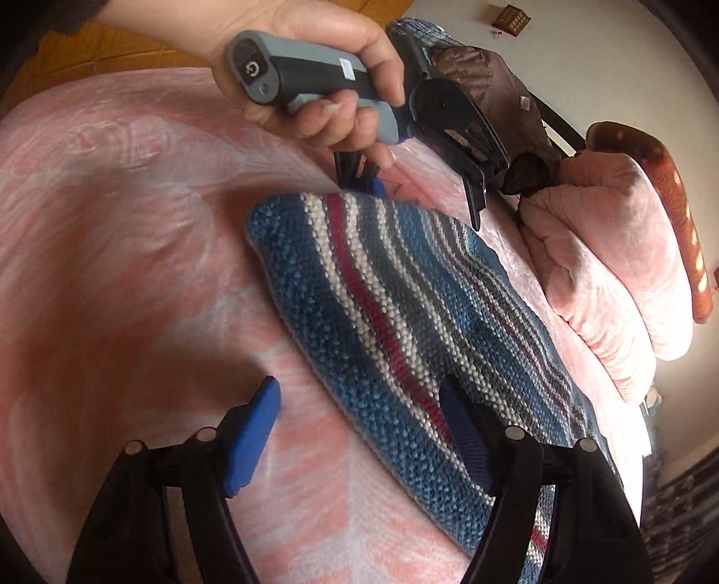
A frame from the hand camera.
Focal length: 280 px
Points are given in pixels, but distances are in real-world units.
direct distance the spot at 549,278–the spot at 398,479	43.2 cm
farther of the spot at 549,278 and the spot at 573,362	the spot at 549,278
deeper object, the spot at 540,188 vs the spot at 398,479	the spot at 540,188
the spot at 322,84 depth (from camera)	10.6 cm
measured depth of the spot at 355,348	12.2 cm
estimated 3D distance, the spot at 540,188 to the spot at 355,348	77.2 cm
the spot at 363,307 camera distance	13.5 cm
